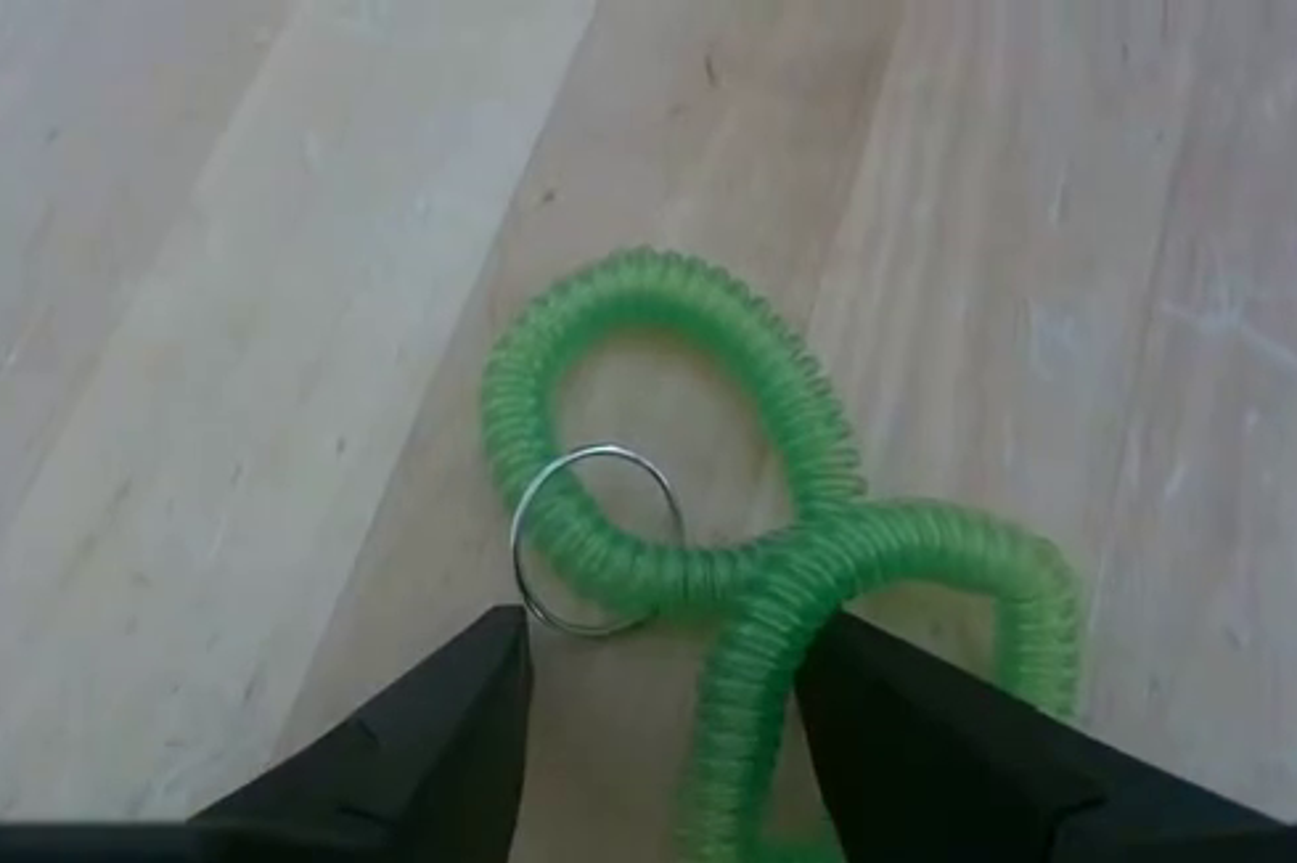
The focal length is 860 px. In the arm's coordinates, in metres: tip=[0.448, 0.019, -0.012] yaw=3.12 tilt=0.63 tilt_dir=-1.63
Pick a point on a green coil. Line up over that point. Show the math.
Green coil: pixel (739, 769)
Where the gripper would land: (652, 634)
Gap right in the picture ≈ 0.008 m
Gap up in the picture ≈ -0.016 m
Picture right, in the arm's axes = (cos(yaw), sin(yaw)) = (cos(3.12), sin(3.12)) = (-1.000, 0.022)
Picture up, in the arm's axes = (-sin(yaw), cos(yaw)) = (-0.022, -1.000)
Move = gap right × picture right + gap up × picture up = 0.008 × (-1.000, 0.022) + (-0.016) × (-0.022, -1.000) = (-0.008, 0.016) m
New position = tip + move = (0.448, 0.019) + (-0.008, 0.016) = (0.440, 0.035) m
Distance to move = √((-0.008)² + 0.016²) = 0.018 m
Lined up before moving (within 0.02 m)? 0.018 < 0.02, so yes
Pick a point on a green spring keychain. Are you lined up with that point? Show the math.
Green spring keychain: pixel (782, 573)
Where the gripper would land: (652, 634)
Gap right in the picture ≈ 0.013 m
Gap up in the picture ≈ 0.005 m
Picture right, in the arm's axes = (cos(yaw), sin(yaw)) = (cos(3.12), sin(3.12)) = (-1.000, 0.022)
Picture up, in the arm's axes = (-sin(yaw), cos(yaw)) = (-0.022, -1.000)
Move = gap right × picture right + gap up × picture up = 0.013 × (-1.000, 0.022) + 0.005 × (-0.022, -1.000) = (-0.013, -0.005) m
New position = tip + move = (0.448, 0.019) + (-0.013, -0.005) = (0.435, 0.014) m
Distance to move = √((-0.013)² + (-0.005)²) = 0.014 m
Lined up (within 0.02 m)? 0.014 < 0.02, so yes
